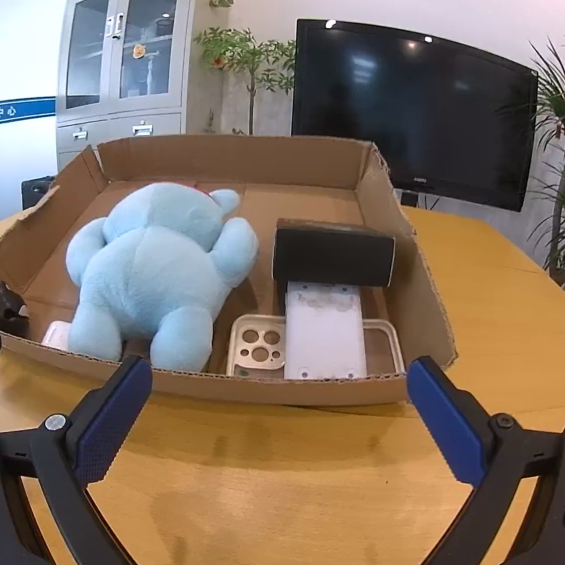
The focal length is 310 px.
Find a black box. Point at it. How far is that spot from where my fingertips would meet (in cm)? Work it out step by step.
Where the fingertips would meet: pixel (281, 346), depth ≈ 12.9 cm
Black box: pixel (332, 255), depth ≈ 25.6 cm
Forward = object depth - fingertip depth = 25.6 - 12.9 = 12.7 cm
Right of the fingertips ≈ 4.4 cm
Down from the fingertips ≈ -4.1 cm
Total distance = √(forward² + right² + down²) = √(12.7² + 4.4² + (-4.1)²) = 14.1 cm
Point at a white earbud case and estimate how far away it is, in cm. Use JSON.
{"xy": [57, 333], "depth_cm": 22.8}
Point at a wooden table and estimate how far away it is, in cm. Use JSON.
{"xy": [532, 309], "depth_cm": 40.9}
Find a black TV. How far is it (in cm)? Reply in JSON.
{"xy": [412, 109], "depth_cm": 108.9}
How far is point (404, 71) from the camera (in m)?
1.022
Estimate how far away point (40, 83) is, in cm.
106.4
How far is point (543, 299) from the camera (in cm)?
44.2
